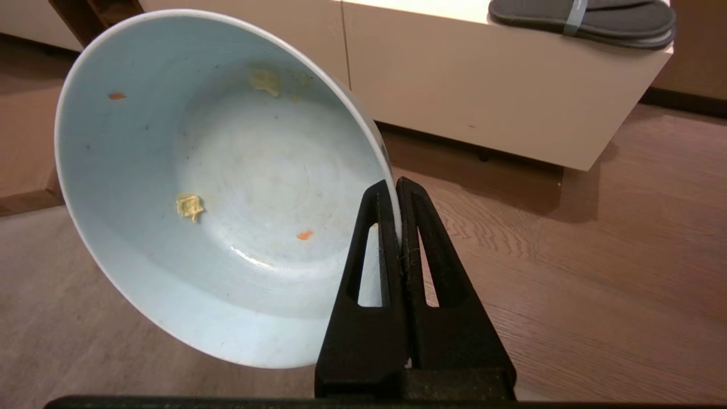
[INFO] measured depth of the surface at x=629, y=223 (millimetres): 872
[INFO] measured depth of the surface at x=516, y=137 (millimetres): 816
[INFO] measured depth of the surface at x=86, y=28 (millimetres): 1163
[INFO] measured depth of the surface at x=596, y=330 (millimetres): 741
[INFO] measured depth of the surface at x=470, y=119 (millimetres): 827
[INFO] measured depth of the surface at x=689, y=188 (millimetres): 921
